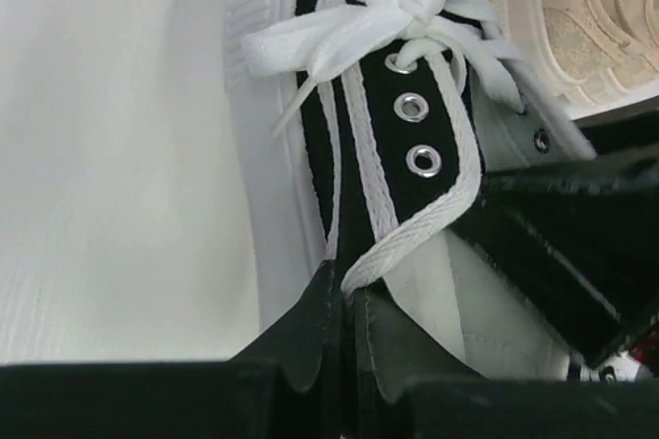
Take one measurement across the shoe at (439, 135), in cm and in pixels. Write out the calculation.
Physical size ≈ 10.2 cm
Endpoints: (236, 135), (580, 135)
Size in the image = 580 - 236 = 344 px
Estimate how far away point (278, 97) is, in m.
0.147
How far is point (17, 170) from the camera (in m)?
0.221
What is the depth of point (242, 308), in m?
0.284
